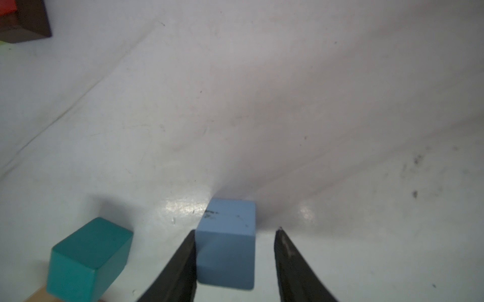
> What does the blue block at (225, 229) measure across? Round it. Say it as you would aloud.
One inch
> Camera-to-blue block at (225, 229) range? Round it. Say it as you would aloud.
Three inches
